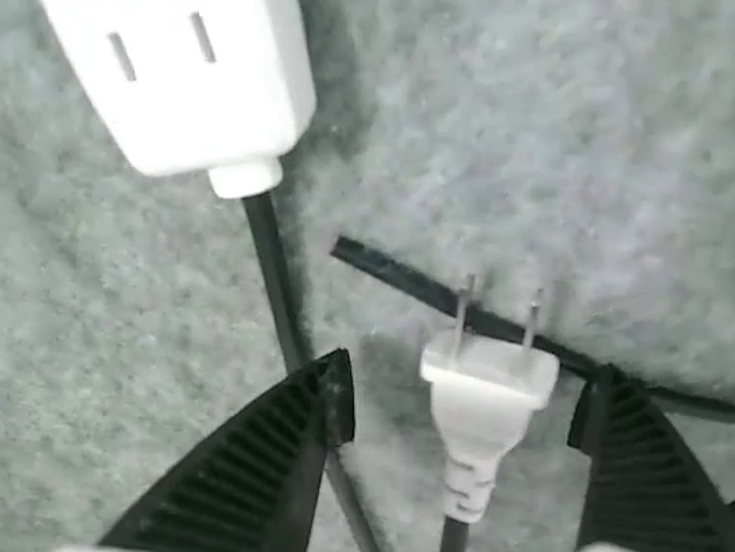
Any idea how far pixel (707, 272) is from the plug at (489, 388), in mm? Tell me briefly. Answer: Close to 45 millimeters.
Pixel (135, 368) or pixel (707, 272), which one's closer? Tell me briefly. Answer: Pixel (707, 272), it seems.
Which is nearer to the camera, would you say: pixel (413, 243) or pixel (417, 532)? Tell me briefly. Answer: I'd say pixel (413, 243).
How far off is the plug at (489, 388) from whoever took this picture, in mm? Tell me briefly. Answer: Close to 108 millimeters.
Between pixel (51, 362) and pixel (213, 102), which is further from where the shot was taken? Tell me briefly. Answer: The more distant is pixel (51, 362).
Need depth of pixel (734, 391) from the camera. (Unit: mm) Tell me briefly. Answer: Somewhere near 120 millimeters.
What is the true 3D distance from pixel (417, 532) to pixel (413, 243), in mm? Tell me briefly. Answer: approx 82 millimeters
